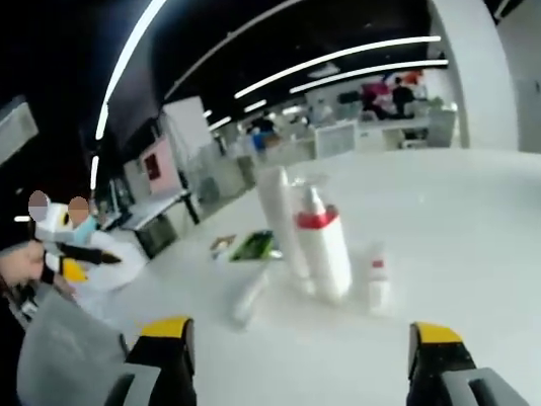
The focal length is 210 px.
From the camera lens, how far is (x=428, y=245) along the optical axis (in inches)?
10.75

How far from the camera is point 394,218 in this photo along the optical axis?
384 millimetres

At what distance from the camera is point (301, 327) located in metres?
0.234

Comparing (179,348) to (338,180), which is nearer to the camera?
(179,348)

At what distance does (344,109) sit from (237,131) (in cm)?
264.6

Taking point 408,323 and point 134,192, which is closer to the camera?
point 408,323

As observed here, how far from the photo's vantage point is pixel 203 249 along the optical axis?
1.862 ft

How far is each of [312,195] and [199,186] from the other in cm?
449.3

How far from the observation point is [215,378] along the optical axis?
0.193m

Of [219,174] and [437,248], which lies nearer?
[437,248]

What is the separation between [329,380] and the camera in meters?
0.154

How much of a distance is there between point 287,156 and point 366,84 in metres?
2.539

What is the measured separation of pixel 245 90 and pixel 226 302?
535.8 cm

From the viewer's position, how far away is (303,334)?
0.222 meters

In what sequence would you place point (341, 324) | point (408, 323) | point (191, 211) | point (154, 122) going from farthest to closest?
point (191, 211), point (154, 122), point (341, 324), point (408, 323)

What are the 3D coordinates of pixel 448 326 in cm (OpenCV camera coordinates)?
(18.8, 13.0, 14.3)

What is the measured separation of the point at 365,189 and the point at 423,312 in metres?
0.435

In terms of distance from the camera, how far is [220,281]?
1.288 feet

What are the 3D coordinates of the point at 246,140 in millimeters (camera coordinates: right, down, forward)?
(-397, -1008, 3350)

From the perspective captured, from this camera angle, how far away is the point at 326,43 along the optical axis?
3.353m

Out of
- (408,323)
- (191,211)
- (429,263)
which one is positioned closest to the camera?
(408,323)

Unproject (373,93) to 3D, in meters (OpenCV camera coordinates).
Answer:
(1.947, -2.264, 3.559)

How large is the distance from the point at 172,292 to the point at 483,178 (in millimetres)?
858
